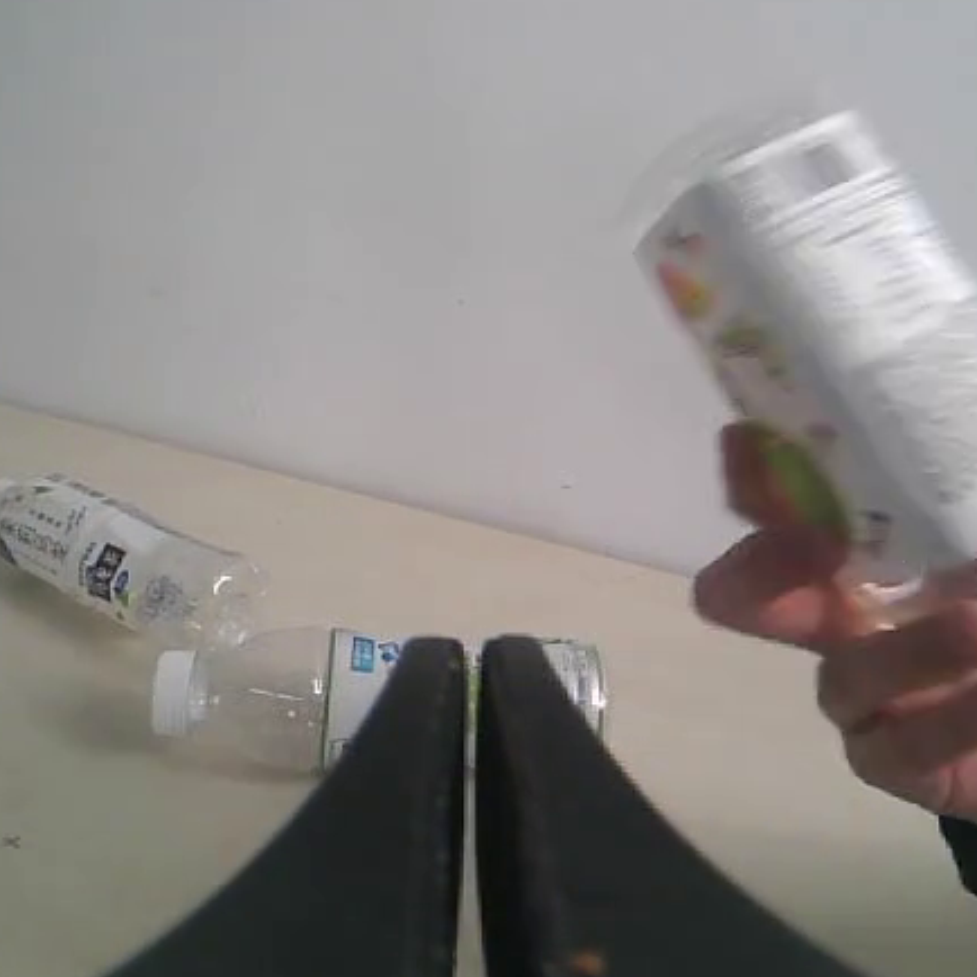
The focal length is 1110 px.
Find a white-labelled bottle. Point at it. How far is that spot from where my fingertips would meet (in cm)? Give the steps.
Where the fingertips would meet: at (481, 720), depth ≈ 12.0 cm
White-labelled bottle: at (178, 588), depth ≈ 62.8 cm
Ahead = object depth - fingertip depth = 62.8 - 12.0 = 50.8 cm
Right of the fingertips ≈ -16.4 cm
Down from the fingertips ≈ 6.8 cm
Total distance = √(ahead² + right² + down²) = √(50.8² + (-16.4)² + 6.8²) = 53.8 cm
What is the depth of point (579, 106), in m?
0.68
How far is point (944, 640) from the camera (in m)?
0.24
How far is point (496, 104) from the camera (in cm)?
69.7
